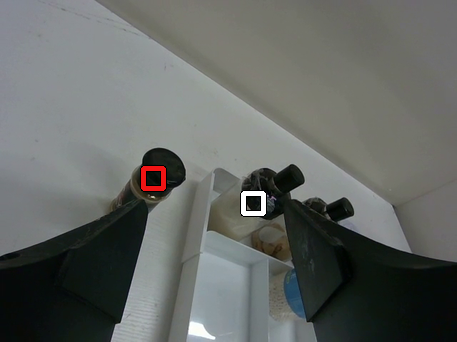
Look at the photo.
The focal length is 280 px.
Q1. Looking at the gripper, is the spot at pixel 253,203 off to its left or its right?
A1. In this image, the spot at pixel 253,203 sits on the gripper's right.

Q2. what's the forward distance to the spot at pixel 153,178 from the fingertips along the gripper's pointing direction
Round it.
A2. The axial distance from the jaws to the spot at pixel 153,178 is 0.06 metres.

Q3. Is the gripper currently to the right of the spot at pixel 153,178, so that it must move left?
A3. yes

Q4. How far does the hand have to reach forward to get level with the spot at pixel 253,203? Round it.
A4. Counting only the direction the gripper points, the spot at pixel 253,203 is ahead of the jaw tips by 0.09 metres.

